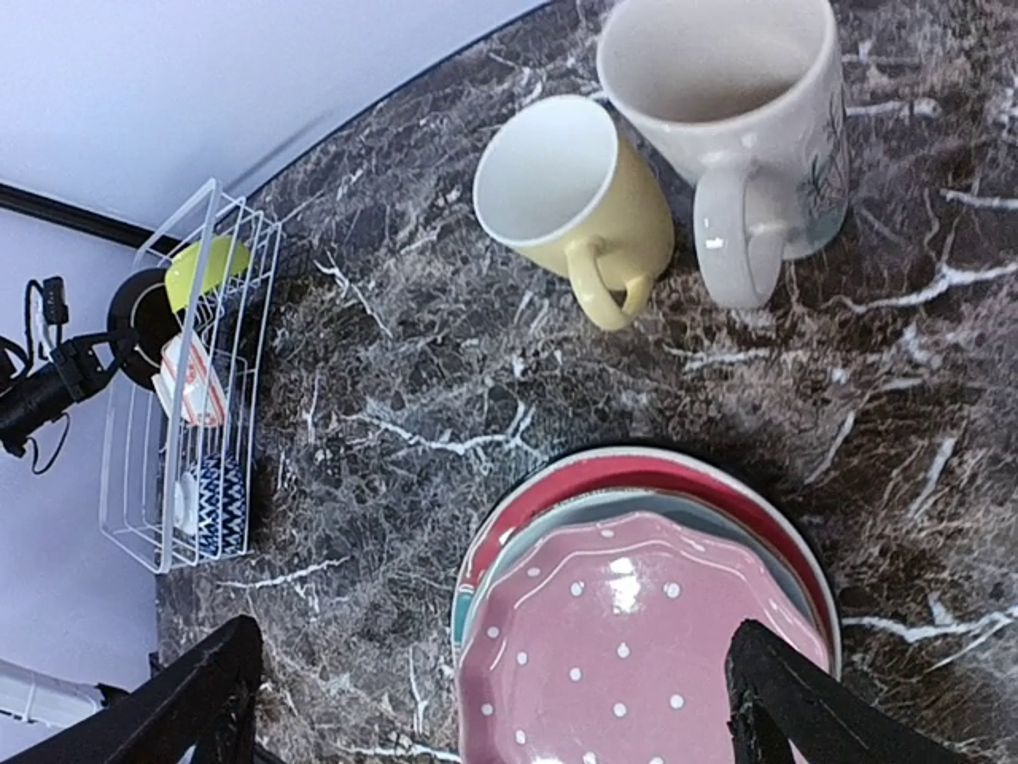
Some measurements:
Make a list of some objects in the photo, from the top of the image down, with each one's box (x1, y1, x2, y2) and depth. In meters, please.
- white mug: [596, 0, 848, 307], 0.224 m
- yellow mug: [474, 96, 674, 329], 0.246 m
- white wire rack: [100, 180, 282, 573], 0.799 m
- yellow-green cup: [164, 236, 251, 312], 0.494 m
- white and red cup: [151, 334, 227, 428], 0.479 m
- red plate: [452, 446, 841, 678], 0.250 m
- blue patterned cup: [191, 454, 248, 559], 0.481 m
- light blue plate: [453, 489, 821, 646], 0.250 m
- pink plate: [458, 513, 829, 764], 0.234 m

